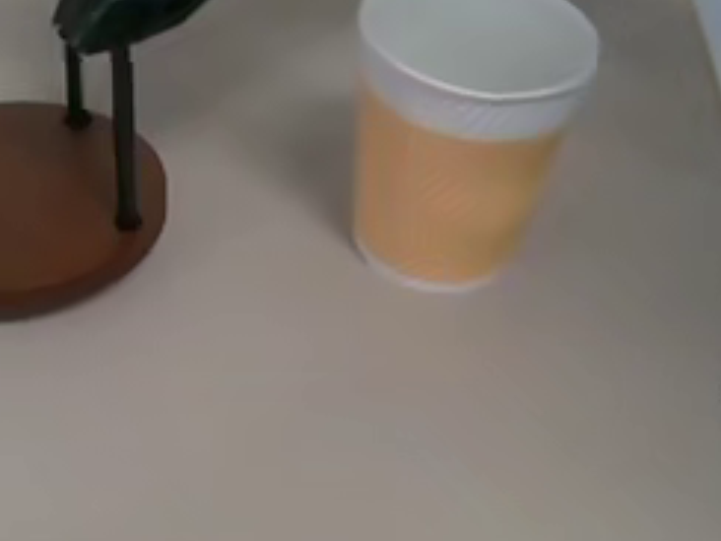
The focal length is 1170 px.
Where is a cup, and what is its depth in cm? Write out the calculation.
Position in the image: (432, 181)
Edge pixels: (357, 126), (561, 133)
Apparent size = √((561 - 357)² + (133 - 126)²) = 204 px
Actual size ≈ 6.0 cm
Depth = focal length · actual size / apparent size = 1170 · 6.0 / 204 = 34.4 cm
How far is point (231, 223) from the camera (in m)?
0.398
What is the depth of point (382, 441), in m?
0.336
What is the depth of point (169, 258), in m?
0.384
